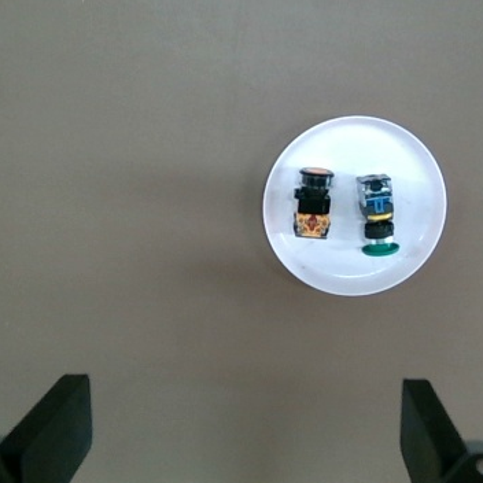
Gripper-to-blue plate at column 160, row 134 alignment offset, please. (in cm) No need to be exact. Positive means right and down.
no blue plate in view
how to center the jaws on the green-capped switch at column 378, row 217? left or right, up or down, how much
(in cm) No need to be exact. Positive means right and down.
[+10, +0]
